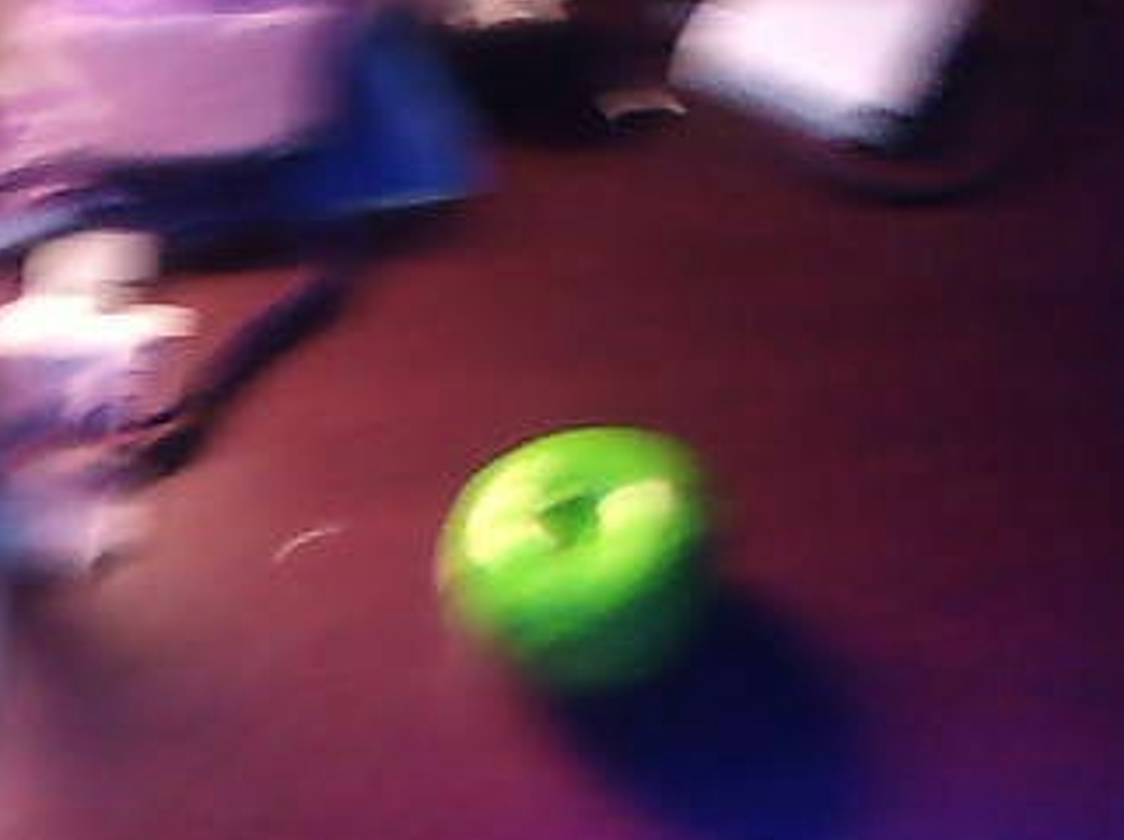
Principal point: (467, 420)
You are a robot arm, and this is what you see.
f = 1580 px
camera frame is x right, y down, z forward. where is the green apple, in cm?
Answer:
[3.4, 3.8, 47.2]
